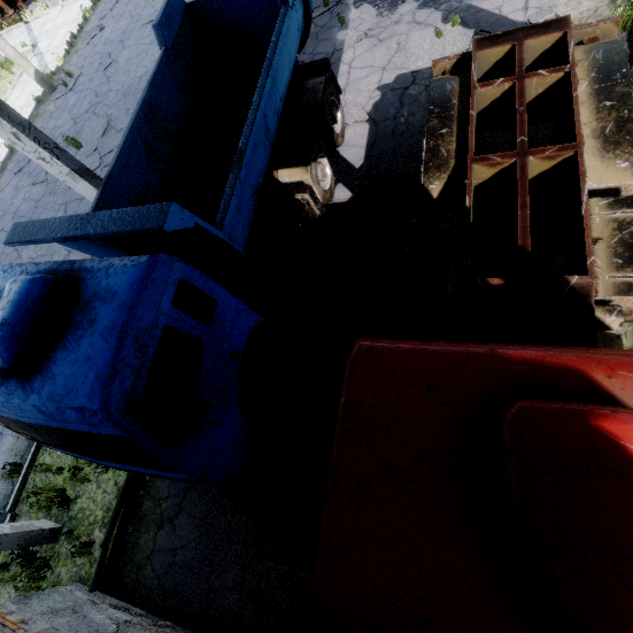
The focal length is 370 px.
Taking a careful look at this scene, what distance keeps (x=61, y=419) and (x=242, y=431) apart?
2.10 m

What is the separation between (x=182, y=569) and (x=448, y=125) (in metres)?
8.61

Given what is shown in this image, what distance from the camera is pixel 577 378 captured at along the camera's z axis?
6.54ft

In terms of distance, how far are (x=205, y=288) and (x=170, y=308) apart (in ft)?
1.80

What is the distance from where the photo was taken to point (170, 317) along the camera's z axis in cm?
392

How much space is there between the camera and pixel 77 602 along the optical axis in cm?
628

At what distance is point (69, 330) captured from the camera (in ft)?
12.6

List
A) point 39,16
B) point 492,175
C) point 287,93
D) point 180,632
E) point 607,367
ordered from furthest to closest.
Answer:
point 39,16 → point 287,93 → point 180,632 → point 492,175 → point 607,367

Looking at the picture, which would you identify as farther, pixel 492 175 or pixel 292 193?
pixel 292 193

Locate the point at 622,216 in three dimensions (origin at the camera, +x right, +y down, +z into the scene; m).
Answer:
(3.72, -1.21, 4.31)

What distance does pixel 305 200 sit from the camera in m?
6.45

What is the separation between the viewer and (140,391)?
142 inches

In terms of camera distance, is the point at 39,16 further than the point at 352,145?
Yes

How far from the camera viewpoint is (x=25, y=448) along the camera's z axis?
8879mm

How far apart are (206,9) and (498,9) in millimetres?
6557

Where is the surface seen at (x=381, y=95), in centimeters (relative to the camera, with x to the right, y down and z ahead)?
(159, -528, 879)

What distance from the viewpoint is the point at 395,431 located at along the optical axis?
223 centimetres

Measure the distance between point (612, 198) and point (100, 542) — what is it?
1006 cm

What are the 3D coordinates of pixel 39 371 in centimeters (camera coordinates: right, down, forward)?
(-276, 55, 380)

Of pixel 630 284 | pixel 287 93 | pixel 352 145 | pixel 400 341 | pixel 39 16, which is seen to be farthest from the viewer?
pixel 39 16

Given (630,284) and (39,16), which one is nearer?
(630,284)

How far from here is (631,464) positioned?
155 centimetres

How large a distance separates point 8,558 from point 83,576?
2181 mm
